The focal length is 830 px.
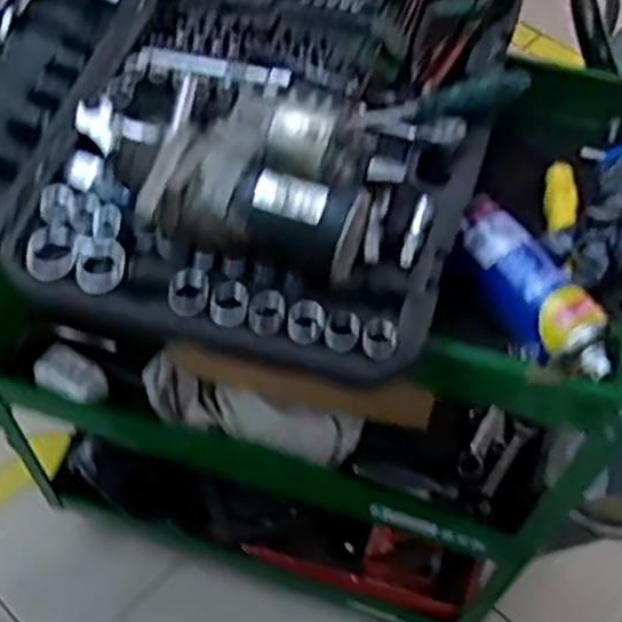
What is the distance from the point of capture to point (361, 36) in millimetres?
845

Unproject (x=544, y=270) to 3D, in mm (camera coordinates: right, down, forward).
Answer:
(192, -29, 731)

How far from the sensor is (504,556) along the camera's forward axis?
946mm

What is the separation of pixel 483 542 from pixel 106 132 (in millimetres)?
602

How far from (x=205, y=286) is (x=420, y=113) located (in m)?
0.24

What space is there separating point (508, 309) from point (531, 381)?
8.0 centimetres

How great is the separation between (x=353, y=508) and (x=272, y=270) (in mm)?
433

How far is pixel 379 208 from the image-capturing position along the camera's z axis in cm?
70.4

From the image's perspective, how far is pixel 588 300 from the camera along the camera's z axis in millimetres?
721

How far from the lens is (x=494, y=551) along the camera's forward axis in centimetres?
94.6

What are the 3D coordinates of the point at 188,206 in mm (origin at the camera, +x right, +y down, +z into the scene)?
(-93, -74, 619)

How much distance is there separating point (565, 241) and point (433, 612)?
661 millimetres

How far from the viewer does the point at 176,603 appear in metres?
1.45

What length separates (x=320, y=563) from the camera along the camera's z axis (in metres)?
1.26

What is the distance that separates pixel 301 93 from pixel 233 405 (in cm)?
39.8

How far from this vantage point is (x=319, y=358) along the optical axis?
0.62 metres

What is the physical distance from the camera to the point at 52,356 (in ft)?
3.30

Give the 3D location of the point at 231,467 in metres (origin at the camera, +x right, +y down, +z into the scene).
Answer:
(-0.099, 0.194, 0.996)
